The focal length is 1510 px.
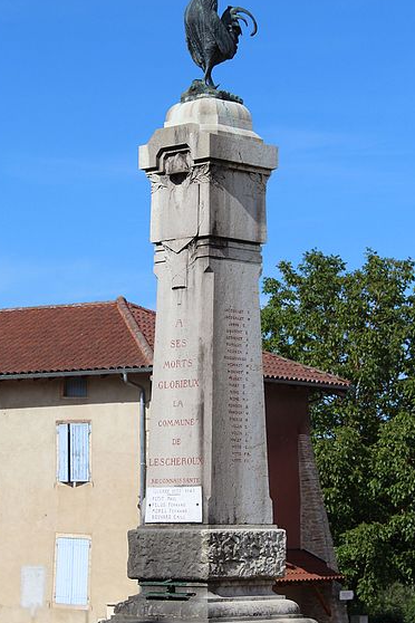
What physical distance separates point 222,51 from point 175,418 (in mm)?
2906

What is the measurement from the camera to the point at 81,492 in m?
27.9

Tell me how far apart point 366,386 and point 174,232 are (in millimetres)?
25591

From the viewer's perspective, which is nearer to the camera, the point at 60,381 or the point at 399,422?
the point at 60,381

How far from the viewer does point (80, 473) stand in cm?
2791

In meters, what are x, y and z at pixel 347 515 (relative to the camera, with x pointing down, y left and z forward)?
(4.66, -3.21, 34.57)

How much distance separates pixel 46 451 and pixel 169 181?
1774 cm

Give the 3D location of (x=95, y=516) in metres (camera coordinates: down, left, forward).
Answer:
(3.74, 2.05, 27.62)

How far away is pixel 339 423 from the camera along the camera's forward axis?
1431 inches

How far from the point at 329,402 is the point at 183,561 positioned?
86.4ft

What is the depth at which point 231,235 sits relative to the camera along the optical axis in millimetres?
10983

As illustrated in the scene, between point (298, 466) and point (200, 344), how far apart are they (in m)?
19.2

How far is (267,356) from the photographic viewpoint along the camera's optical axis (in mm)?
30528

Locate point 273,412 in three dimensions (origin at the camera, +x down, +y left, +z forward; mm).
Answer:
(1954, -1285, 29254)

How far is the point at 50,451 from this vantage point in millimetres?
28326

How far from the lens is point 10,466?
2887 cm

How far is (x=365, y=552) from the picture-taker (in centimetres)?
3321

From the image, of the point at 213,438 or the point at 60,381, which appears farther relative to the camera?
the point at 60,381

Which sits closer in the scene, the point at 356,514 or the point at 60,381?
the point at 60,381

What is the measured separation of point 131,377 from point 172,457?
1646 centimetres

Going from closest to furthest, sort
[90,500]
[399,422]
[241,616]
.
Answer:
[241,616] < [90,500] < [399,422]

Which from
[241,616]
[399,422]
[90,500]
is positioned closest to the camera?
[241,616]

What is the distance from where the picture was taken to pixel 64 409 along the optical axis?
92.7 feet
